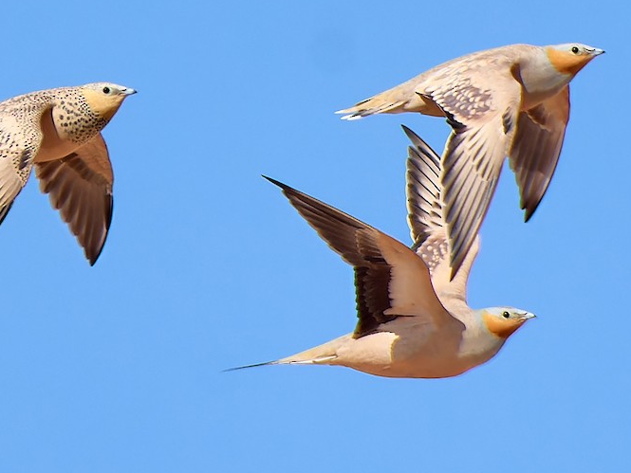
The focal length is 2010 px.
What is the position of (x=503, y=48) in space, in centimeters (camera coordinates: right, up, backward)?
(172, 172, -1847)

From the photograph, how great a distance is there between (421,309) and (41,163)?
5.48m

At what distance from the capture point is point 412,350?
16383 millimetres

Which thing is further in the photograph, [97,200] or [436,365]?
[97,200]

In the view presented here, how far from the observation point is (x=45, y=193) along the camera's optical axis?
20.2 m

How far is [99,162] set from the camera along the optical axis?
2016 cm

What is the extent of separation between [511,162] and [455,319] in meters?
3.24

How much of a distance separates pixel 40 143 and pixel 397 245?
3.77 meters

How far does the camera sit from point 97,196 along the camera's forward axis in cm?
2023

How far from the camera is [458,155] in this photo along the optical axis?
16393 mm

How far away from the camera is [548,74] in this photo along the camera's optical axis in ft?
60.9

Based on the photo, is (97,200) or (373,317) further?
(97,200)

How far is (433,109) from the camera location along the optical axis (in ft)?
58.4

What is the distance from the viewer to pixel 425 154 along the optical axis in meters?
19.3

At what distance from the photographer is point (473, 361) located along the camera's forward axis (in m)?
16.8

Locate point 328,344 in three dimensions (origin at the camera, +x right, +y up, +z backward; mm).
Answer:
(109, -889, -16502)

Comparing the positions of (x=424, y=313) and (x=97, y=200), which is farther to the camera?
(x=97, y=200)

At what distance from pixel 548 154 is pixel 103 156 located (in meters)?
4.42

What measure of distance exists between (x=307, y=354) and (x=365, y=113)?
2730 millimetres

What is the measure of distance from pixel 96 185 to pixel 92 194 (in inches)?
4.2

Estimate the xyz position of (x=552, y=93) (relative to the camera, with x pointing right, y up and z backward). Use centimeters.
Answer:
(220, 133, -1870)
